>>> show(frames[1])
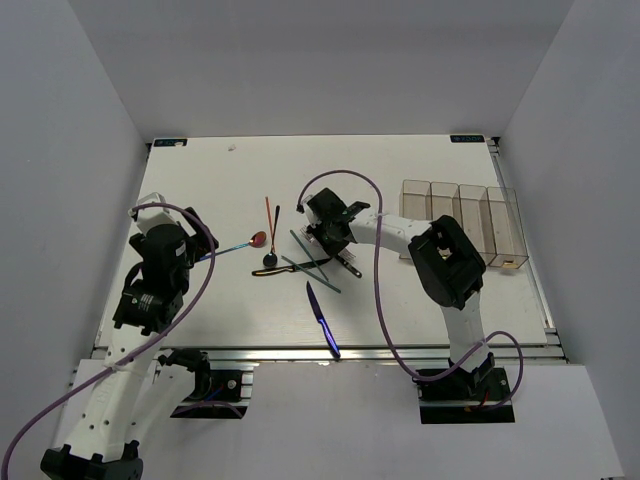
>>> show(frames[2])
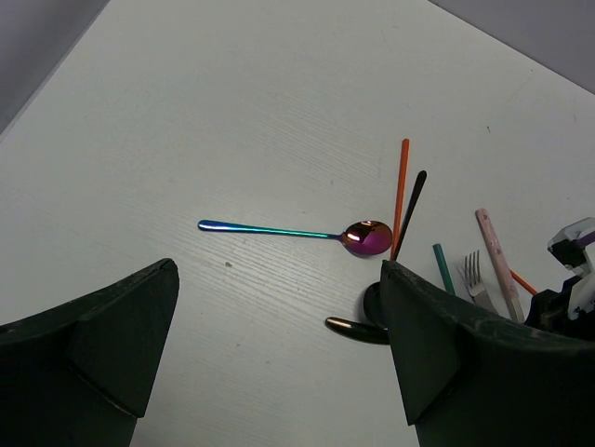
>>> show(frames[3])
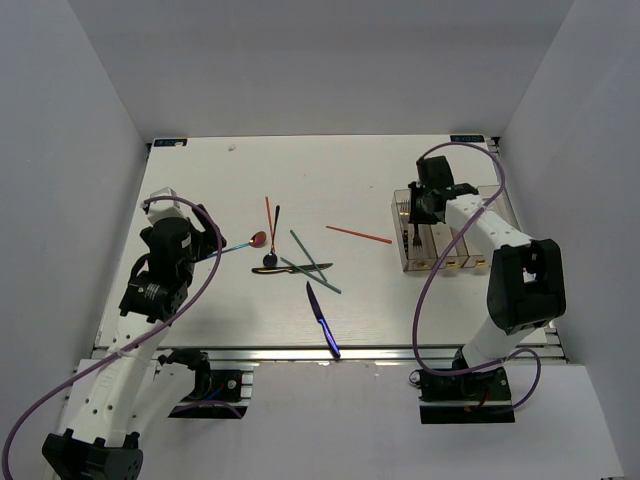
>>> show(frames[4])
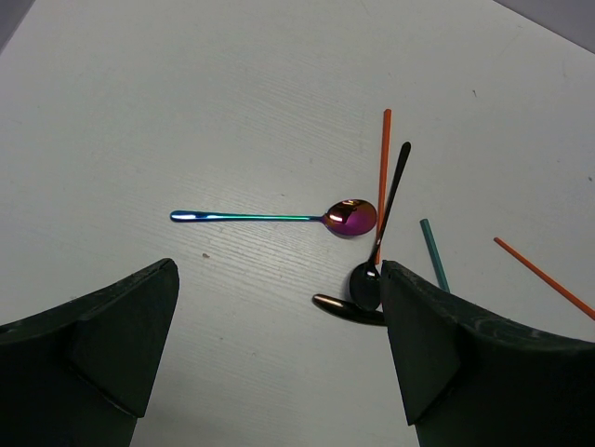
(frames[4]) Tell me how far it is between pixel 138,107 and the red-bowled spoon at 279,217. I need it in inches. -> roughly 7.2 in
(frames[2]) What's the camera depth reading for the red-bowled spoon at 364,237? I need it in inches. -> The red-bowled spoon at 364,237 sits about 15.6 in away.
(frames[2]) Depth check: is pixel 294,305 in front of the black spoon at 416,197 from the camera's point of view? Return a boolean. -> True
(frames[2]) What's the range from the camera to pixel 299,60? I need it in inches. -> I'd say 18.3 in.
